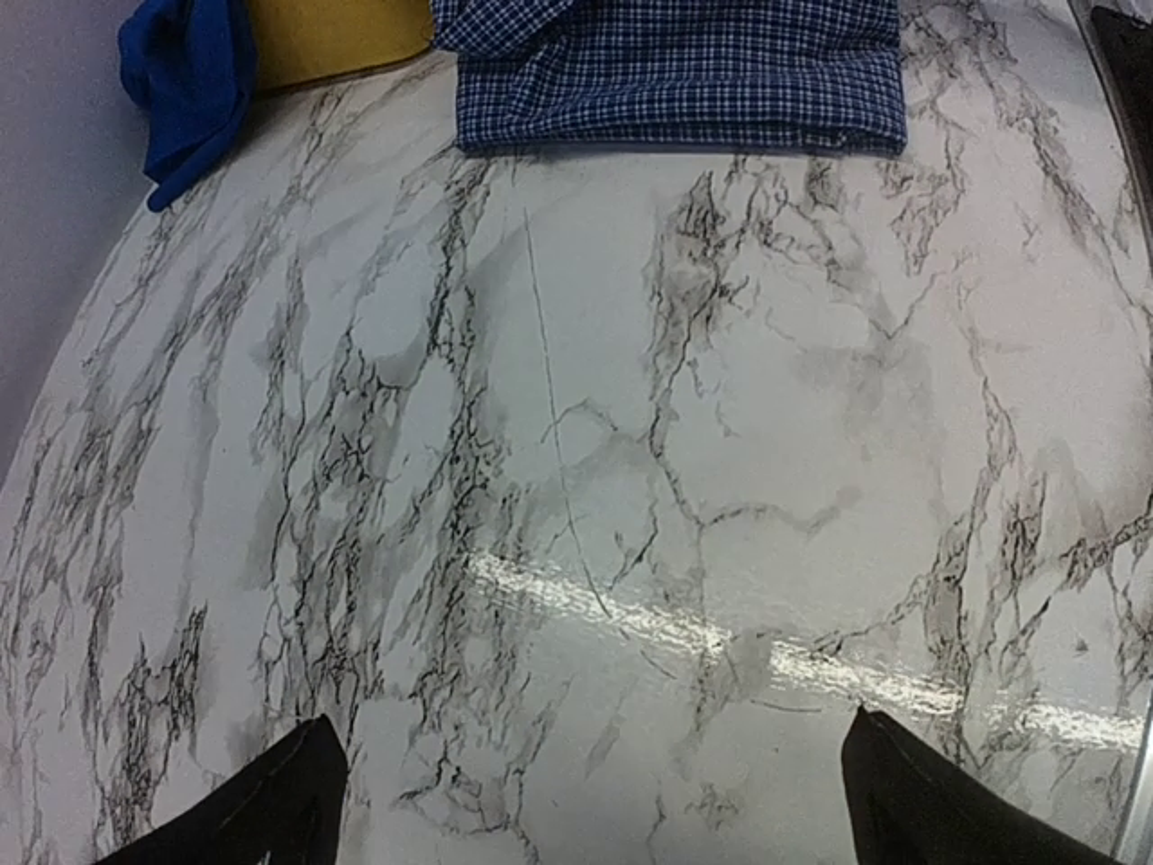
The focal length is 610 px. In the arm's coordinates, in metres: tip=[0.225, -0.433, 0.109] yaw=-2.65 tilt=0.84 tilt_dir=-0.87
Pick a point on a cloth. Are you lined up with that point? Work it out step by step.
Cloth: at (730, 72)
Spot straight below the gripper: (663, 720)
Error right in the picture ≈ 0.054 m
Error up in the picture ≈ 0.264 m
Picture right, in the arm's axes = (cos(yaw), sin(yaw)) = (cos(-2.65), sin(-2.65)) = (-0.882, -0.472)
Picture up, in the arm's axes = (-sin(yaw), cos(yaw)) = (0.472, -0.882)
Move = error right · picture right + error up · picture up = 0.054 · (-0.882, -0.472) + 0.264 · (0.472, -0.882) = (0.077, -0.258) m
Target = tip + move = (0.225, -0.433) + (0.077, -0.258) = (0.302, -0.691) m
Length of the move = √(0.077² + (-0.258)²) = 0.269 m
Lined up (within 0.02 m)? 0.269 ≥ 0.02, so no
